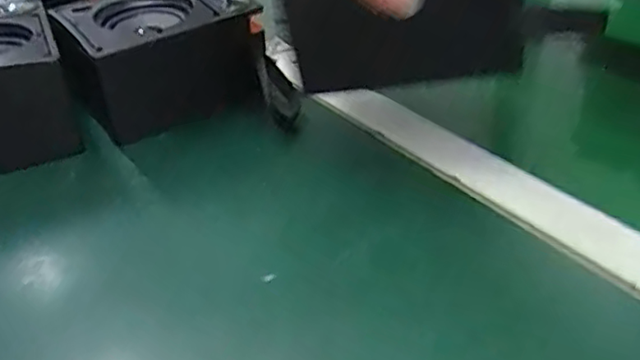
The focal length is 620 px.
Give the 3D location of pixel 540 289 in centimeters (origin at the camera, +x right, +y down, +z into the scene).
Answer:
(13.3, 6.7, 38.2)

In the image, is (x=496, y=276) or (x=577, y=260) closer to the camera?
(x=577, y=260)

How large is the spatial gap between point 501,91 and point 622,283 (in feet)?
0.420

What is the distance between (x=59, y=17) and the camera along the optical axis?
473 millimetres

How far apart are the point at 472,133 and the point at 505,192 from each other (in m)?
0.055

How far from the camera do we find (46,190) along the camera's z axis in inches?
17.85

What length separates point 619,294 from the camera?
34.0cm

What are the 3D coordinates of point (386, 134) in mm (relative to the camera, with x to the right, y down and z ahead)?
(49, -34, 462)

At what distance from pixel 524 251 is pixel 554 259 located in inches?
0.75

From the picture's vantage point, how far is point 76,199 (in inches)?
18.03

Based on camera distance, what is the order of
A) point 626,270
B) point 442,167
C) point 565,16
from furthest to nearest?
1. point 442,167
2. point 565,16
3. point 626,270

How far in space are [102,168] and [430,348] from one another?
28.2cm

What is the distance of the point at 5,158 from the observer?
17.55 inches

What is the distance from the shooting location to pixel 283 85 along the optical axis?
0.484 m

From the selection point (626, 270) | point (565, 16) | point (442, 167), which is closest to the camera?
point (626, 270)

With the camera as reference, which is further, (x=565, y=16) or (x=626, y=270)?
(x=565, y=16)

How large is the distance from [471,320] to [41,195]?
0.327 m

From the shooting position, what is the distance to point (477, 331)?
427 mm

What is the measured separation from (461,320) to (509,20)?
0.672 feet

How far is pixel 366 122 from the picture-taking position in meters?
0.475

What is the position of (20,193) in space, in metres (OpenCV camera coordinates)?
(-0.223, 0.010, 0.447)

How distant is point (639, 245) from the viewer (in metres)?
0.355

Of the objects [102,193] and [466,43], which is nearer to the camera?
[466,43]
